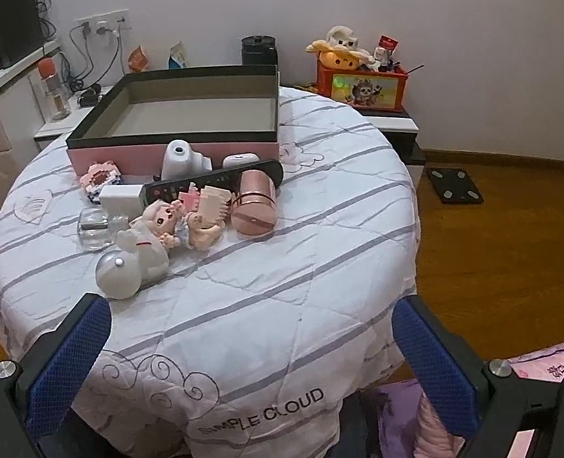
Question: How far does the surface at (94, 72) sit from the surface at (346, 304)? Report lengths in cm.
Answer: 151.0 centimetres

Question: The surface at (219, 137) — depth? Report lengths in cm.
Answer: 37.5 centimetres

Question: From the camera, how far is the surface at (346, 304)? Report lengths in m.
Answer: 0.286 metres

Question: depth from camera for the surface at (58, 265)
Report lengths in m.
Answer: 0.296 metres

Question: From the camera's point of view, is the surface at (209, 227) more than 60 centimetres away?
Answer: no

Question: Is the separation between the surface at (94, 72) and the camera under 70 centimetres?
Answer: no

